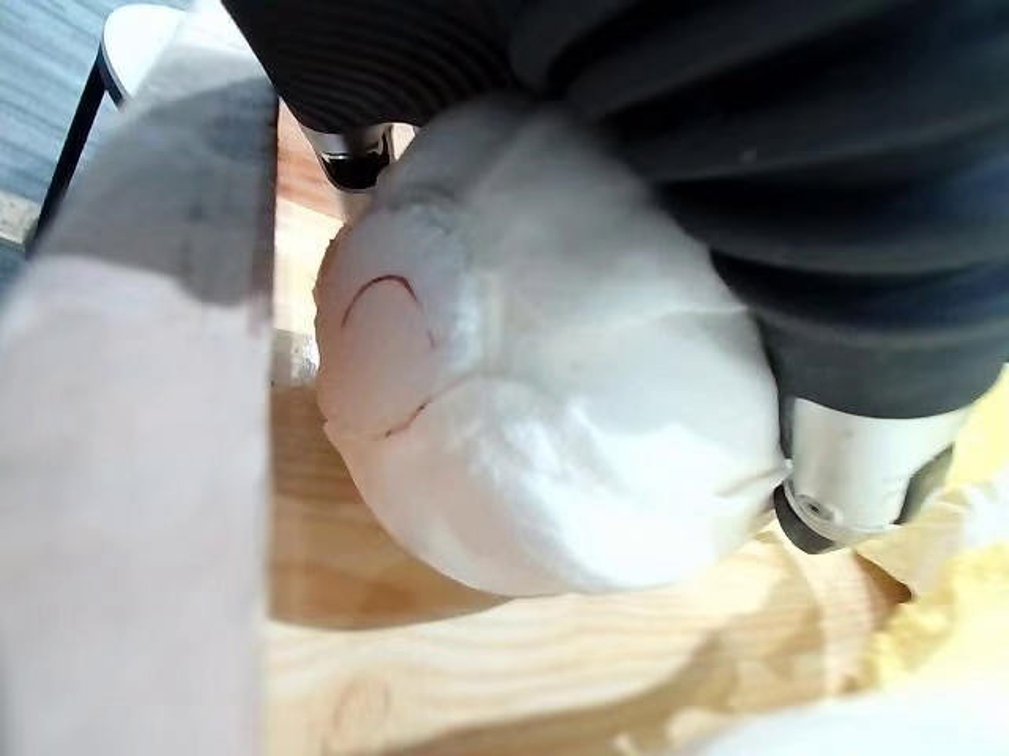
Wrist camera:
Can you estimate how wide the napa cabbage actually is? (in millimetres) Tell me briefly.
My estimate is 83 millimetres.
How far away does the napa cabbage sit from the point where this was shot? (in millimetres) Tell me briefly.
Roughly 68 millimetres from the viewpoint.
